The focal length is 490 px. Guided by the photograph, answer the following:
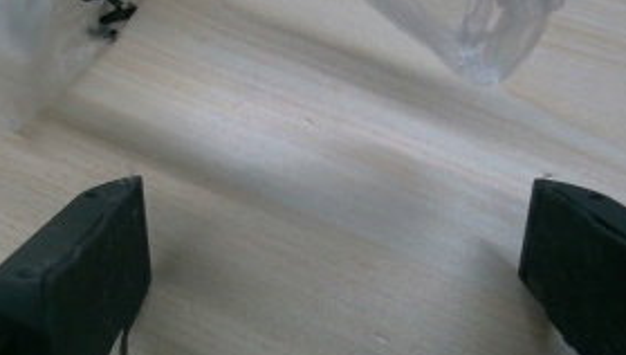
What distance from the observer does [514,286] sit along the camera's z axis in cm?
10.6

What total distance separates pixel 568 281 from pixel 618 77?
80 mm

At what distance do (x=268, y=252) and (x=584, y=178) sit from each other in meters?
0.08

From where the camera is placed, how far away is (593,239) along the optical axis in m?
0.07

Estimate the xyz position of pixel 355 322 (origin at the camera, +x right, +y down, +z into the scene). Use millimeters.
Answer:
(9, 30, 101)

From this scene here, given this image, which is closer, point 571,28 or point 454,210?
point 454,210

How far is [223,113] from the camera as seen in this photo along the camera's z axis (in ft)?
0.41

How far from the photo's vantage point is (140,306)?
9.5 centimetres

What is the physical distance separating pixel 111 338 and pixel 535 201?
0.245ft

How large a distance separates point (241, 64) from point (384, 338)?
79 mm

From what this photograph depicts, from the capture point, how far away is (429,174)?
118mm

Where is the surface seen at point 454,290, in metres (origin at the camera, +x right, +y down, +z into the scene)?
(0.030, 0.024, 0.104)

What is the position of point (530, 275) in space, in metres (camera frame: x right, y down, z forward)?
(0.044, 0.020, 0.101)

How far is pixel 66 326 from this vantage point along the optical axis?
6.0 cm

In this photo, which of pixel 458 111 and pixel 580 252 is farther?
pixel 458 111

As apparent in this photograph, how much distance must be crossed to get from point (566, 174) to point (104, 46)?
12.5 cm

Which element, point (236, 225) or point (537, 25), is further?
point (537, 25)

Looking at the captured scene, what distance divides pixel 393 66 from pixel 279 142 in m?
0.04

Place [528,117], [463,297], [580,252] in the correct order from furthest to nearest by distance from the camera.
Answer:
[528,117] > [463,297] > [580,252]

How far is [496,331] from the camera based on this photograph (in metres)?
0.10

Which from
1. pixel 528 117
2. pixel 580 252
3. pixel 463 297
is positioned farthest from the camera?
pixel 528 117

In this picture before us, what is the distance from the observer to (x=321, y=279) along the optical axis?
4.11 inches

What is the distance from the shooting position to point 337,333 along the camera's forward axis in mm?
99
